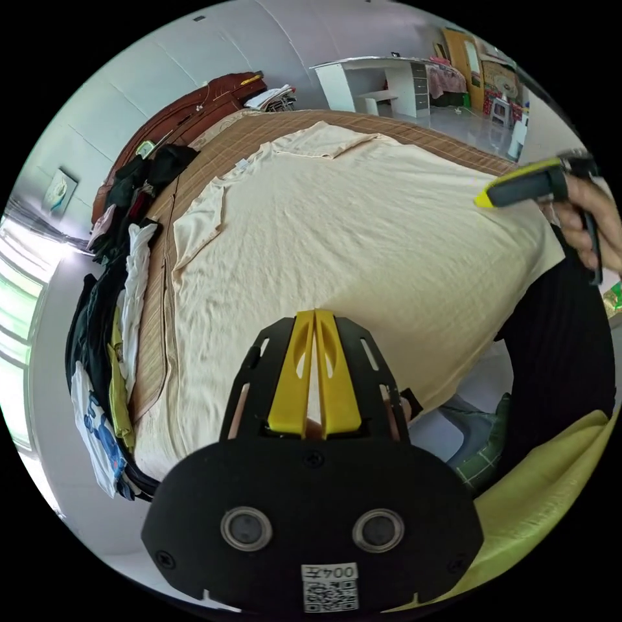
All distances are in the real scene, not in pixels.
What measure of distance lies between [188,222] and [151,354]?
13.88 inches

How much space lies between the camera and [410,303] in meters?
0.148

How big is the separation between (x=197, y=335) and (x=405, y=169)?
0.433m

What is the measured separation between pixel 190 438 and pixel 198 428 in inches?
1.01

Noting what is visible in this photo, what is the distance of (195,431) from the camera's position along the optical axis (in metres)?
0.176

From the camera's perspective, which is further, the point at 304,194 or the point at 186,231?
the point at 186,231

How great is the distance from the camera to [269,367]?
81mm

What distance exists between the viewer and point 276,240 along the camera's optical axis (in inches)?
10.30

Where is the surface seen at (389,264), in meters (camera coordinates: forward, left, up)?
(0.171, -0.077, 0.053)

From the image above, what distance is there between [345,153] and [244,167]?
320 millimetres

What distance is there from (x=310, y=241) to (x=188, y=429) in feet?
0.989

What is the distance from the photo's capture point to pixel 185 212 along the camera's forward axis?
1.485 ft

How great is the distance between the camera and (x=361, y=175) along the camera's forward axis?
249 mm

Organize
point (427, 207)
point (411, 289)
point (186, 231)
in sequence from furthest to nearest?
point (186, 231)
point (427, 207)
point (411, 289)

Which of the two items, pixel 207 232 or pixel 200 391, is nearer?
pixel 200 391

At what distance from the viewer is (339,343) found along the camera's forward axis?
95mm

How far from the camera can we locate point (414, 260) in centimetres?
16.1

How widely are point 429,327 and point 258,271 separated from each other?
0.736ft

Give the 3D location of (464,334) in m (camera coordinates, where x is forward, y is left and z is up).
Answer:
(0.125, -0.130, -0.016)

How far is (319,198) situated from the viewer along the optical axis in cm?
26.2

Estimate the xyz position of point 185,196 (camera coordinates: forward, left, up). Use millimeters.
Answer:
(545, 524, 490)

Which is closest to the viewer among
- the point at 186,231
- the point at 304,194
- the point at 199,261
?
the point at 304,194

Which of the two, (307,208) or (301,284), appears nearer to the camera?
(301,284)
